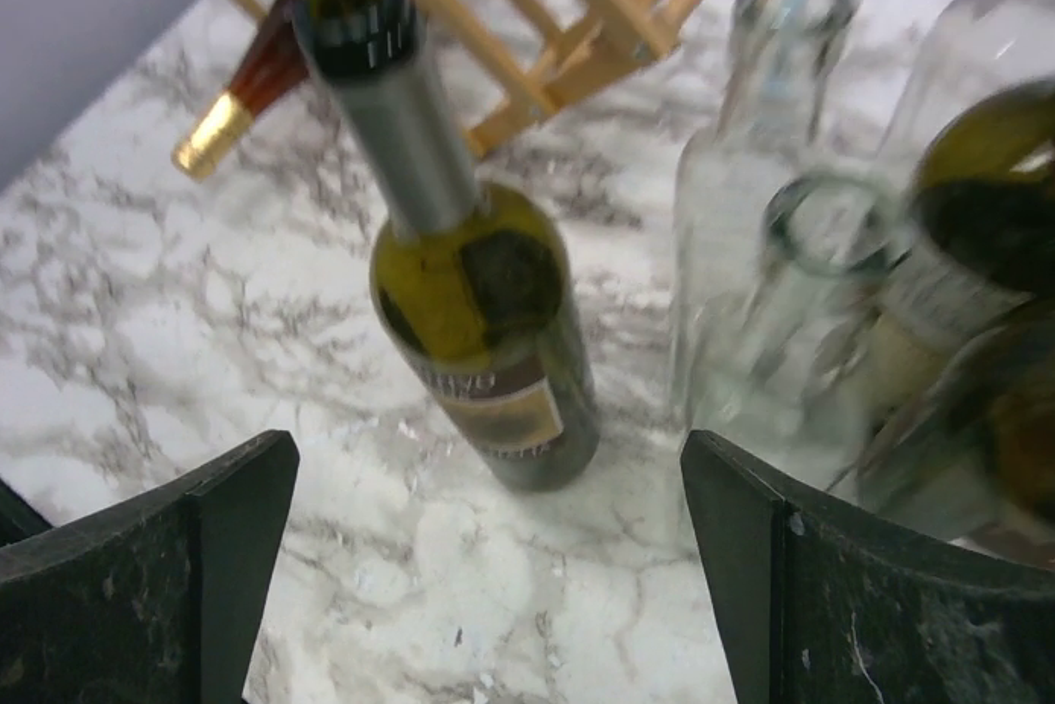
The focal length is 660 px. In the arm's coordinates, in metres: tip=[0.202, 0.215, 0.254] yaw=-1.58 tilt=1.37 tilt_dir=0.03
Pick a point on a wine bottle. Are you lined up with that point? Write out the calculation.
Wine bottle: pixel (1032, 198)
Spot straight below the gripper: (589, 604)
Error right in the image ≈ 0.154 m
Error up in the image ≈ 0.079 m
Image right, in the arm's axes = (cos(yaw), sin(yaw)) = (cos(-1.58), sin(-1.58)) = (-0.009, -1.000)
Image up, in the arm's axes = (-sin(yaw), cos(yaw)) = (1.000, -0.009)
Move = error right · image right + error up · image up = 0.154 · (-0.009, -1.000) + 0.079 · (1.000, -0.009) = (0.078, -0.155) m
New position = tip + move = (0.202, 0.215) + (0.078, -0.155) = (0.280, 0.060) m
Length of the move = √(0.078² + (-0.155)²) = 0.174 m
Lined up (within 0.02 m)? 0.174 ≥ 0.02, so no
